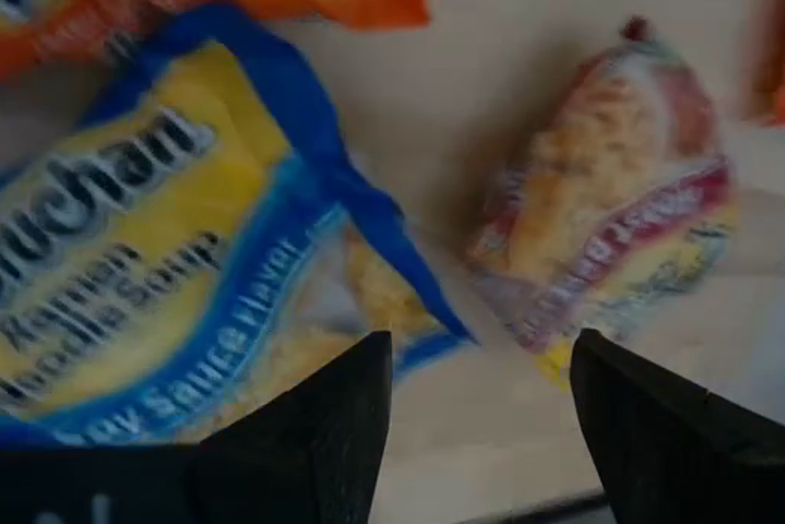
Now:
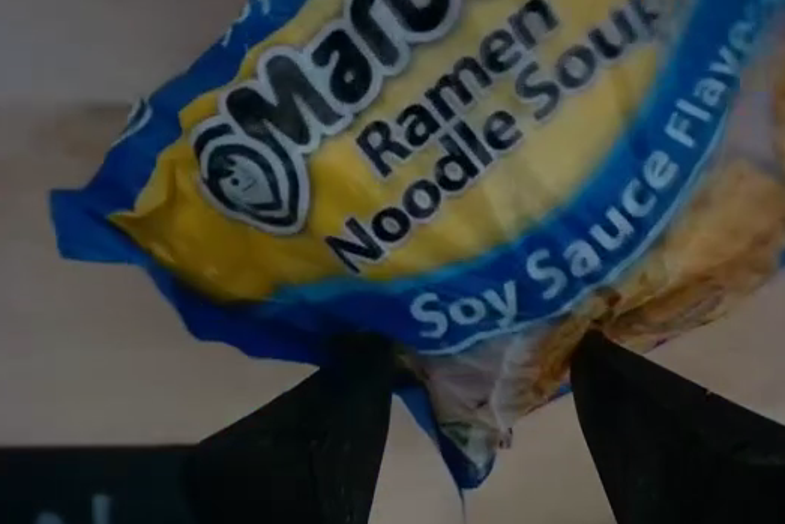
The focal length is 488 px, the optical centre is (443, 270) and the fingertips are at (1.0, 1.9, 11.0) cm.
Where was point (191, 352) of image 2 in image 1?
out of view
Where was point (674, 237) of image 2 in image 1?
[256, 376]
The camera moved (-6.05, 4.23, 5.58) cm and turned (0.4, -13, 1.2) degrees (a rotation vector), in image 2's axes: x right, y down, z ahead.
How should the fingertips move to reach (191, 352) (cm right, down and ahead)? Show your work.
In image 1: out of view, so can't triangulate
Depth by eye ≈ 12.4 cm
Right of the camera = (x - centre x) · depth / focal length = (191 - 443) · 12.4 / 488 = -6.4 cm
Down from the camera = (y - centre y) · depth / focal length = (352 - 270) · 12.4 / 488 = 2.1 cm
From the fingertips = (right, down, depth) - fingertips = (-6.4, 2.1, 12.4) - (1.0, 1.9, 11.0) = (-7.4, 0.2, 1.4) cm
If I closed now, would that point be between the fingertips? no
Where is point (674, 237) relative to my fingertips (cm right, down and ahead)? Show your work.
In image 1: (256, 376)
Lens distortion: small
Corrected for the turn = (256, 376) rotated by (-0.4, 13, -1.2) degrees = (377, 376)
Disparity in x = 377 - 674 = -297 px
Pixels from centre = 377 - 443 = -66 px
Depth = (focal length · move right - pixels from centre · move ahead) / disparity = (488 · (-6.05) - (-66) · 5.58) / (-297) = (-2952.4 - (-368.28)) / (-297) = -2584.12 / (-297) = 8.7 cm
Right of the camera = (x - centre x) · depth / focal length = (674 - 443) · 8.7 / 488 = 4.1 cm
Down from the camera = (y - centre y) · depth / focal length = (237 - 270) · 8.7 / 488 = -0.6 cm
From the fingertips = (right, down, depth) - fingertips = (4.1, -0.6, 8.7) - (1.0, 1.9, 11.0) = (3.1, -2.5, -2.3) cm
If I closed now, would that point be between the fingertips? no
